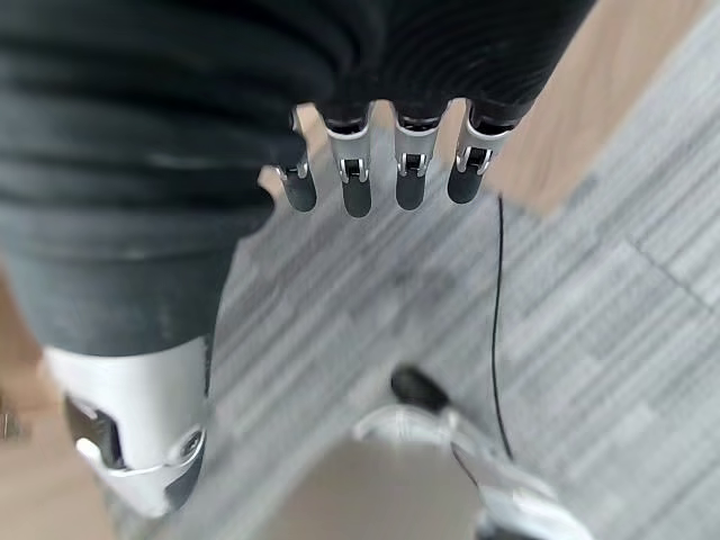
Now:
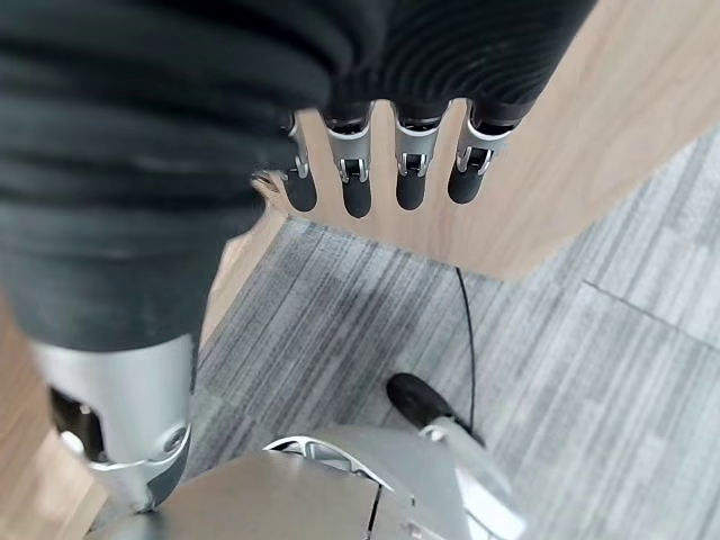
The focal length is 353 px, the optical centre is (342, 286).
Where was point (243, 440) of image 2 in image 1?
[264, 306]
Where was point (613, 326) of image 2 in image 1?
[642, 291]
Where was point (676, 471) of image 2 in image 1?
[658, 445]
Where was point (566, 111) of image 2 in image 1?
out of view
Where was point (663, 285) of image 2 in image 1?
[713, 262]
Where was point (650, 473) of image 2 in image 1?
[629, 437]
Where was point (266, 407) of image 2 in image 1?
[288, 285]
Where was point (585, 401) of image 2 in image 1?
[586, 355]
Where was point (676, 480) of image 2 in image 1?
[655, 453]
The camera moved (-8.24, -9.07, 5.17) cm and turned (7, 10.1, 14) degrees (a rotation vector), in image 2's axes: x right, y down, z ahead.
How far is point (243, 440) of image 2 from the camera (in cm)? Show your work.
Match in image 1: (264, 306)
Lens distortion: small
Without the rotation = (264, 306) rotated by (-7, -10.1, -14) degrees = (207, 380)
Disparity in y = 380 - 440 = -60 px
Pixels from centre = 380 - 286 = 94 px
Depth = (focal length · move down - pixels from centre · move ahead) / disparity = (353 · (-9.07) - 94 · 5.17) / (-60) = (-3201.71 - 485.98) / (-60) = -3687.69 / (-60) = 61.5 cm
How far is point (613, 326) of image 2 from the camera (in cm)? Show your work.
Match in image 1: (642, 291)
Lens distortion: small
Without the rotation = (642, 291) rotated by (-7, -10.1, -14) degrees = (546, 274)
Disparity in x = 546 - 613 = -67 px
Pixels from centre = 546 - 342 = 204 px
Depth = (focal length · move right - pixels from centre · move ahead) / disparity = (353 · (-8.24) - 204 · 5.17) / (-67) = (-2908.72 - 1054.68) / (-67) = -3963.4 / (-67) = 59.2 cm
